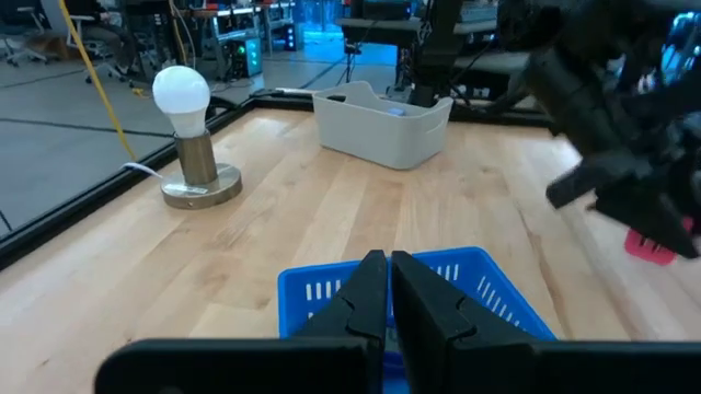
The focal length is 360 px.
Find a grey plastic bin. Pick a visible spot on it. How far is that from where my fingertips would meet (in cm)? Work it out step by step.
Where the fingertips would meet: at (386, 263), depth ≈ 11.0 cm
Grey plastic bin: at (392, 140), depth ≈ 49.9 cm
Ahead = object depth − fingertip depth = 49.9 − 11.0 = 38.9 cm
Right of the fingertips ≈ 4.5 cm
Down from the fingertips ≈ -10.4 cm
Total distance = √(ahead² + right² + down²) = √(38.9² + 4.5² + (-10.4)²) = 40.5 cm
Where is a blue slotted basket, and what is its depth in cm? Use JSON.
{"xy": [310, 284], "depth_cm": 24.4}
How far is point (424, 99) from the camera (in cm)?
70.8
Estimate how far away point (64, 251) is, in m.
0.351
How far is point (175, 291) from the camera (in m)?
0.306
